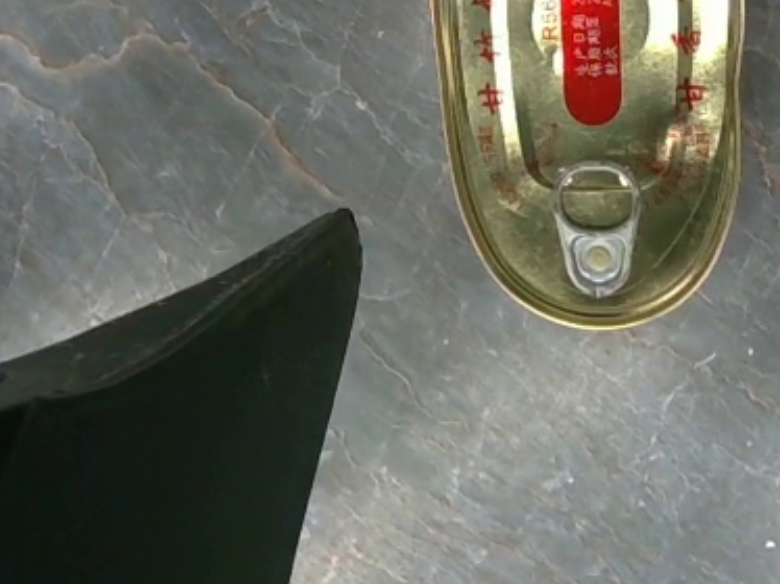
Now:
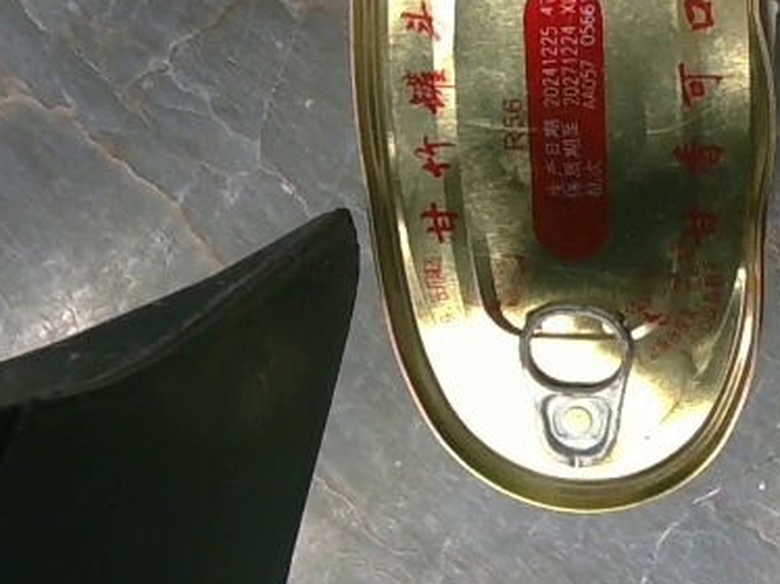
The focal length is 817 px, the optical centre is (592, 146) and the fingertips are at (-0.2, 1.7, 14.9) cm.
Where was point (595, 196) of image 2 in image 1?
[612, 74]
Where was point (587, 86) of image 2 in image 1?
out of view
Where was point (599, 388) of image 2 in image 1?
[615, 229]
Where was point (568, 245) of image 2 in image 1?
[591, 113]
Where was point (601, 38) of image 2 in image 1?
out of view
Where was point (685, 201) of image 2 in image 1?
[679, 76]
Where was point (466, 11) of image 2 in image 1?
out of view
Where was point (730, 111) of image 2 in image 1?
[713, 4]
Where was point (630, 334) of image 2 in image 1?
[640, 185]
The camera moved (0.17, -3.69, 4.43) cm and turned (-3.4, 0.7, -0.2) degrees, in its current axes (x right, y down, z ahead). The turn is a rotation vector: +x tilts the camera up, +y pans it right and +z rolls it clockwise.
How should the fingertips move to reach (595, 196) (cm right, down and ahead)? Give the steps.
Same point in image 1: (612, 74)
Lens distortion: small
With the camera's turn undone = (612, 74) rotated by (3.4, -0.7, 0.2) degrees = (602, 25)
Disparity in y = 25 - 196 = -171 px
Pixels from centre = 25 - 146 = -121 px
Depth = (focal length · move down - pixels from centre · move ahead) / disparity = (817 · (-3.69) - (-121) · 4.43) / (-171) = (-3014.73 - (-536.03)) / (-171) = -2478.7 / (-171) = 14.5 cm
Right of the camera = (x - centre x) · depth / focal length = (595 - 592) · 14.5 / 817 = 0.1 cm
Down from the camera = (y - centre y) · depth / focal length = (196 - 146) · 14.5 / 817 = 0.9 cm
Offset = (right, down, depth) - fingertips = (0.1, 0.9, 14.5) - (-0.2, 1.7, 14.9) = (0.3, -0.8, -0.4) cm
Between the fingers? yes
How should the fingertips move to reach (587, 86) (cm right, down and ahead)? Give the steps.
Same point in image 1: out of view, so can't triangulate
Depth ≈ 14.1 cm
Right of the camera = (x - centre x) · depth / focal length = (587 - 592) · 14.1 / 817 = -0.1 cm
Down from the camera = (y - centre y) · depth / focal length = (86 - 146) · 14.1 / 817 = -1.0 cm
Offset = (right, down, depth) - fingertips = (-0.1, -1.0, 14.1) - (-0.2, 1.7, 14.9) = (0.1, -2.7, -0.8) cm
Between the fingers? no
